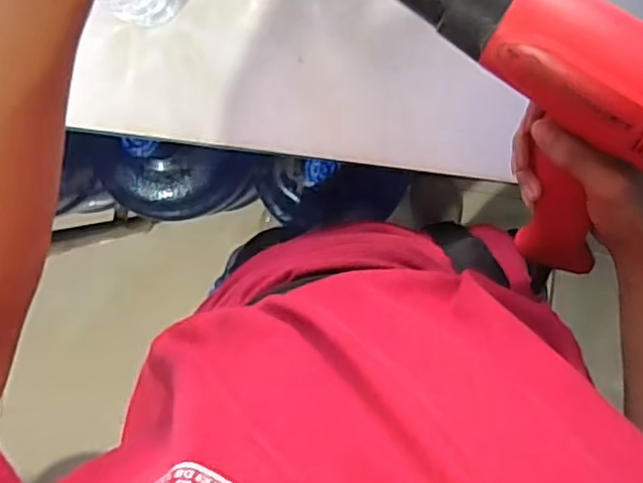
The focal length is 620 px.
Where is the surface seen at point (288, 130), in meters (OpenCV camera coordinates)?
(-0.026, -0.097, 0.535)

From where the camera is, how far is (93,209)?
1.210 metres

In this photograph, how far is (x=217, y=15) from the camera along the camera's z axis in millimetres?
532

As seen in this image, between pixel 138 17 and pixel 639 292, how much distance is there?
0.451 m

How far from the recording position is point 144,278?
173.5 cm

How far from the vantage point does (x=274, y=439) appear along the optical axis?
10.93 inches

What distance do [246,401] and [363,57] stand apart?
32.1cm

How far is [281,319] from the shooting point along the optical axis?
390 mm

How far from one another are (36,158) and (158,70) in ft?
0.822

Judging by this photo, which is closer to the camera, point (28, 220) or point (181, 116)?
point (28, 220)

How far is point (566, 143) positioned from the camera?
34.4 centimetres

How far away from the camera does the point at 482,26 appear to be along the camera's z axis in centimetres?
31.9

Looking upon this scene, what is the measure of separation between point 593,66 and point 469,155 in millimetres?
214

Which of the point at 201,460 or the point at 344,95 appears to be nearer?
the point at 201,460

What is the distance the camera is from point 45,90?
30.1 centimetres

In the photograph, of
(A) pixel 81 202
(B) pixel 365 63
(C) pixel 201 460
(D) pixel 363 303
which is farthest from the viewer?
(A) pixel 81 202

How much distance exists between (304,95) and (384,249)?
15.9cm

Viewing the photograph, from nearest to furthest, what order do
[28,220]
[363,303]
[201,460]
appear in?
[201,460] < [28,220] < [363,303]

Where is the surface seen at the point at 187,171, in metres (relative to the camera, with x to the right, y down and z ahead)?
(-0.200, -0.114, 1.006)

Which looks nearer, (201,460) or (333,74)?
(201,460)

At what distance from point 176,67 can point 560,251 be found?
0.351 metres

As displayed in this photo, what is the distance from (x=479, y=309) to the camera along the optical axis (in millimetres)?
368

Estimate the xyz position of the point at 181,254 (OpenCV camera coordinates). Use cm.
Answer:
(-35.6, 2.3, 176.1)
